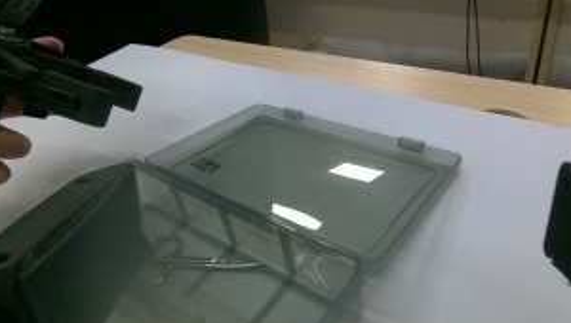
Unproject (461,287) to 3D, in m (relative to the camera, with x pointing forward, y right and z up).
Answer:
(0.222, 0.096, -0.069)

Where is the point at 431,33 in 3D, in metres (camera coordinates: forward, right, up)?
(1.456, 0.527, 0.464)

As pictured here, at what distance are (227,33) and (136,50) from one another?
0.731 metres

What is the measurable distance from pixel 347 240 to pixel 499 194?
0.355 ft

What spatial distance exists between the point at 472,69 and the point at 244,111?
1299mm

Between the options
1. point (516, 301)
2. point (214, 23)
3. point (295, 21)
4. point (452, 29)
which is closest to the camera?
point (516, 301)

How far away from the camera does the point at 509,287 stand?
217 mm

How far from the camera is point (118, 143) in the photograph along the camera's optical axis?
41.3 cm

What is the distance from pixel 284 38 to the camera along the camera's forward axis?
5.948 ft

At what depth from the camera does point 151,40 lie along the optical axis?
1.115 meters

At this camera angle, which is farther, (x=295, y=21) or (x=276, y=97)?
(x=295, y=21)

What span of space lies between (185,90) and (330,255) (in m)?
0.334

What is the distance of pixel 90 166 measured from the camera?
1.271 feet

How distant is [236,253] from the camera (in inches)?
10.53

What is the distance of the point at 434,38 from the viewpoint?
146.0 cm

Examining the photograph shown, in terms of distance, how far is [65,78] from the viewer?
0.266 meters

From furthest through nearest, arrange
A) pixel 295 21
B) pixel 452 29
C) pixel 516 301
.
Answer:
pixel 295 21
pixel 452 29
pixel 516 301

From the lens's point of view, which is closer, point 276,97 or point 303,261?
point 303,261

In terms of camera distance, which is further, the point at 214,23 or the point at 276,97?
the point at 214,23

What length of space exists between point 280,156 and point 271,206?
0.181 ft

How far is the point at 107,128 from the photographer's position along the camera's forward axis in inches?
17.41

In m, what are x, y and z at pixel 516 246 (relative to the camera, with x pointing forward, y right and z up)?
(0.237, 0.135, -0.050)

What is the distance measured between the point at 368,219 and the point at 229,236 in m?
0.091
